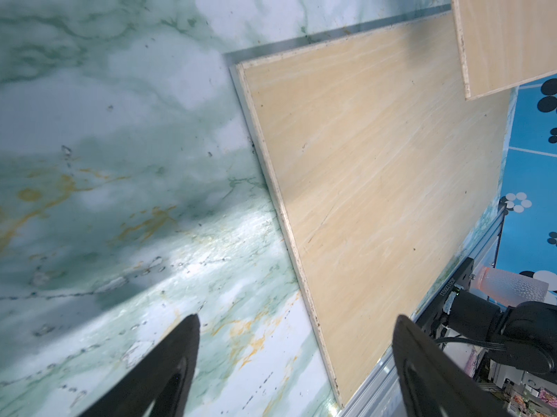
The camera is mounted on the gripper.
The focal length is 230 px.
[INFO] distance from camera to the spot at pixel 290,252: 15.2 centimeters
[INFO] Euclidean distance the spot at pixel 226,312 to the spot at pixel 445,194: 28.7 centimeters
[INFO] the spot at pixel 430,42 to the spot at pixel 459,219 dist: 24.8 centimeters
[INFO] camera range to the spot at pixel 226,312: 13.9 centimeters
